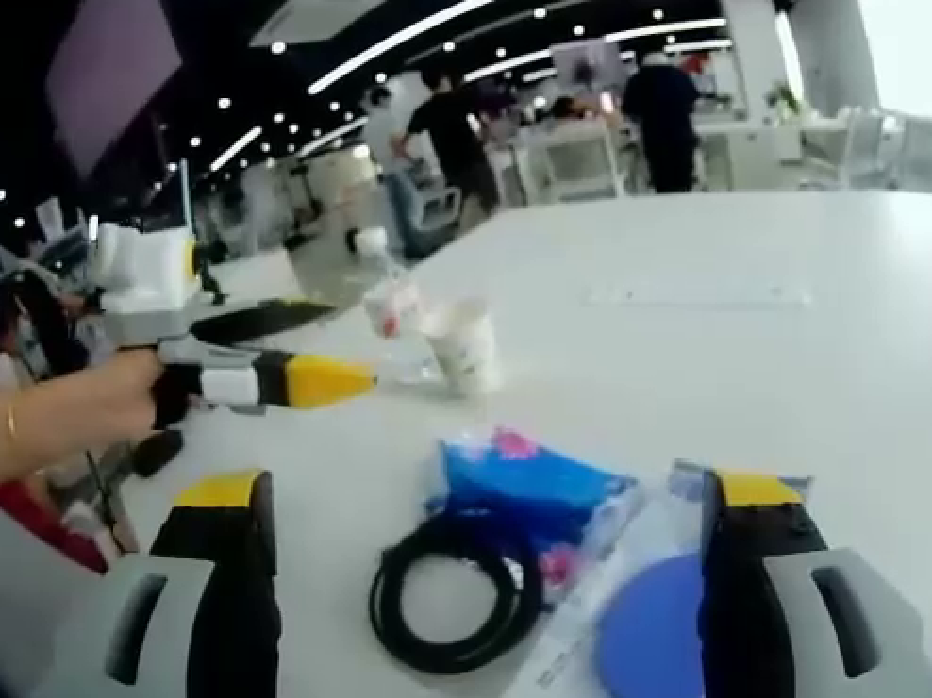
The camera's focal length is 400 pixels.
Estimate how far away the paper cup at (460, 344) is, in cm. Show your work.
True size ≈ 9.4 cm
Endpoints: (451, 305), (472, 395)
Apparent size = √((472 − 451)² + (395 − 305)²) = 92 px
Depth = focal length × true size / apparent size = 400 × 9.4 / 92 = 40.9 cm
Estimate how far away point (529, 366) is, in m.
0.419
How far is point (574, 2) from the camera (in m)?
4.028
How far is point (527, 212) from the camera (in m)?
1.129
